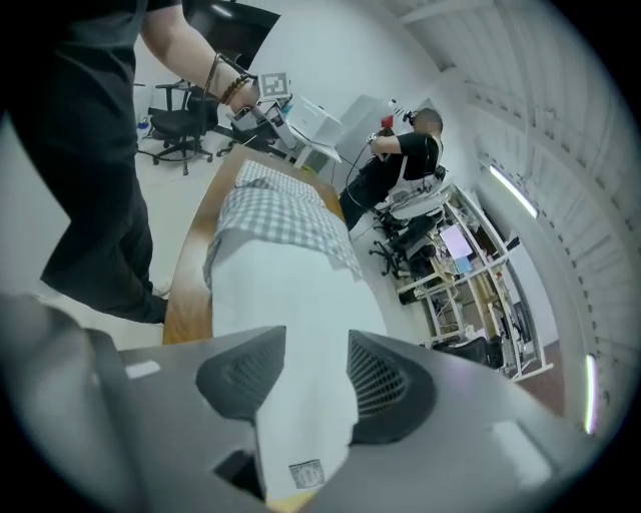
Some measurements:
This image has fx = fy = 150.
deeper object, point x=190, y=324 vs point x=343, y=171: Point x=343, y=171.
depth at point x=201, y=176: 118.7 cm.
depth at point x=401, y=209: 94.3 cm.
